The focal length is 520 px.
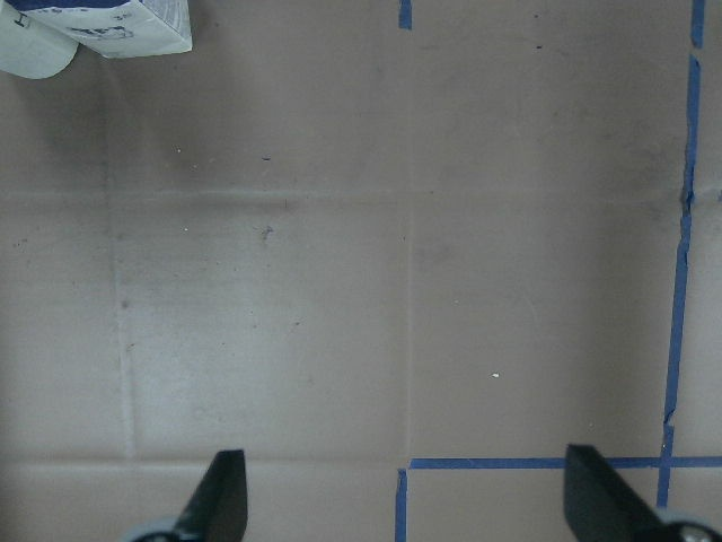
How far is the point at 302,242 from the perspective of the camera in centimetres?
44.2

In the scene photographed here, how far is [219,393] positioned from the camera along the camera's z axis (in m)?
0.459

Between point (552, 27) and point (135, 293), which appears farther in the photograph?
point (135, 293)

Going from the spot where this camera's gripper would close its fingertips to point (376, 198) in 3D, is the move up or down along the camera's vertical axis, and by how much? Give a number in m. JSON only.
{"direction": "up", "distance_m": 0.118}

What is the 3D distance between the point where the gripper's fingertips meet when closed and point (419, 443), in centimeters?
31.9

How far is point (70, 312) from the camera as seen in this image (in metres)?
0.451

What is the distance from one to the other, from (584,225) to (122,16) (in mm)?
378

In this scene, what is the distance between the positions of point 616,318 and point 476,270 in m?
0.127

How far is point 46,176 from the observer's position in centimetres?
43.8

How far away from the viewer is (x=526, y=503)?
469 millimetres

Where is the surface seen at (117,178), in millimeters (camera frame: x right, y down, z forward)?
(-205, -77, 437)

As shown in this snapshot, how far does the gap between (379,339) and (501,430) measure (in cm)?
13.5

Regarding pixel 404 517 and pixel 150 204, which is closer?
pixel 150 204

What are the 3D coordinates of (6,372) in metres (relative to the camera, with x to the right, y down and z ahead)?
(-0.314, 0.089, 0.459)

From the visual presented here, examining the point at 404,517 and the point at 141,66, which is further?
the point at 404,517

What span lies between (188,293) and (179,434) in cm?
12.7

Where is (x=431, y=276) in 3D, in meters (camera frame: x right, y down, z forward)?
(0.058, 0.004, 0.445)

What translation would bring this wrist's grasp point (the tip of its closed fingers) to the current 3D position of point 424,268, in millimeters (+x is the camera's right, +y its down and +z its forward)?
(40, -60, 284)

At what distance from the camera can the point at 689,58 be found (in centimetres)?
42.2

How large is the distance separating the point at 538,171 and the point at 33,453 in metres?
0.506

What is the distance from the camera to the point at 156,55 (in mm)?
427

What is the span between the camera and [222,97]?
42.9cm

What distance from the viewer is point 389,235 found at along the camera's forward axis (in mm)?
441

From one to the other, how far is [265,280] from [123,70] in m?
0.206

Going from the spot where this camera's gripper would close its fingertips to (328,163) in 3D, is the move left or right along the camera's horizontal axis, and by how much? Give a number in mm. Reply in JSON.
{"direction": "left", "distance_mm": 40}
